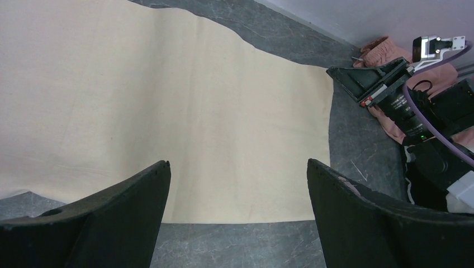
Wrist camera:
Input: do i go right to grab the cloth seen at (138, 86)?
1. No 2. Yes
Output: 1
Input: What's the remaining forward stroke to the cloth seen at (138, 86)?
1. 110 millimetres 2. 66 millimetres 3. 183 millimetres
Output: 3
